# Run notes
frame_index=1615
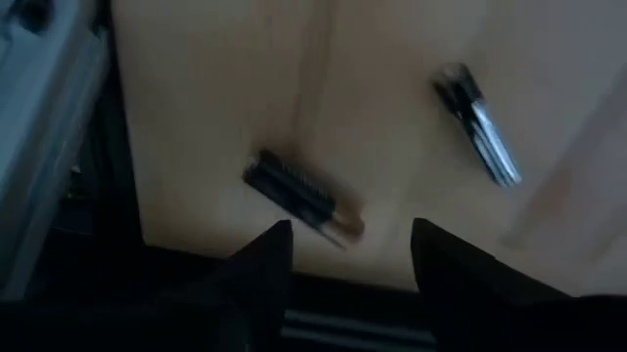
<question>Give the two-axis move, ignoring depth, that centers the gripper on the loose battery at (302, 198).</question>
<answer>left: 0.016 meters, up: 0.008 meters</answer>
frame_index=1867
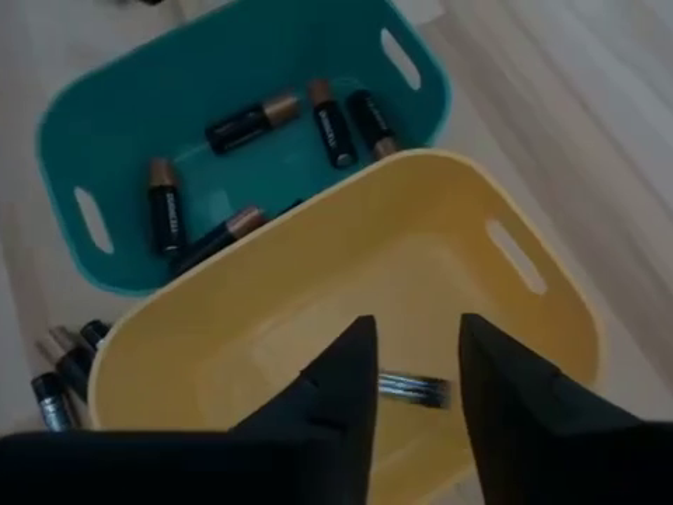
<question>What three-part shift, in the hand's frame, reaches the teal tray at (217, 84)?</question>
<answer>left: 0.083 meters, up: 0.055 meters, forward: 0.137 meters</answer>
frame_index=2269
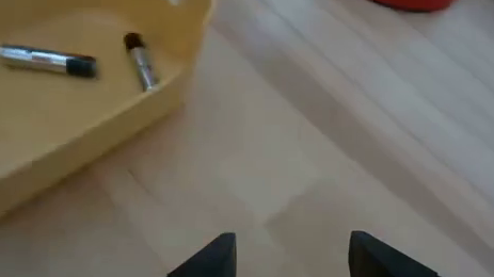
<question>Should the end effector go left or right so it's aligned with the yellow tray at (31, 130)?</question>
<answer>left</answer>
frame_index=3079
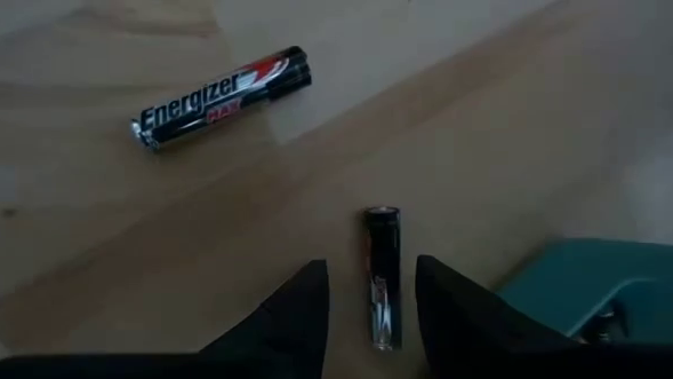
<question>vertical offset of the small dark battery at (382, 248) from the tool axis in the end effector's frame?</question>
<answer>up: 0.007 meters</answer>
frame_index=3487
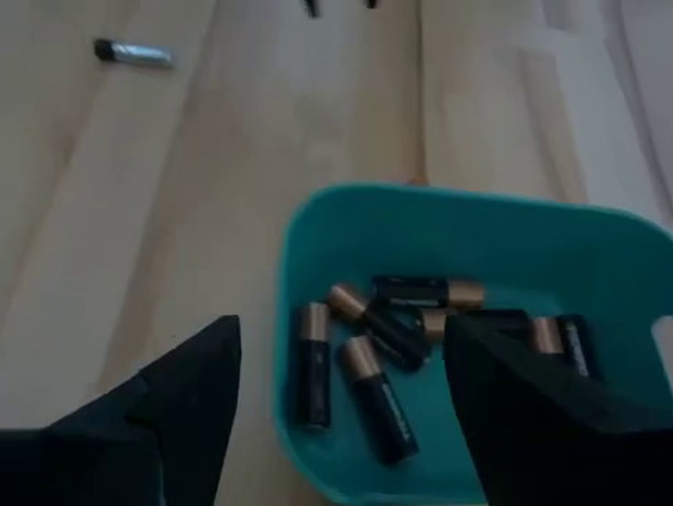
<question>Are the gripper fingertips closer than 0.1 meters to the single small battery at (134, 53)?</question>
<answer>no</answer>
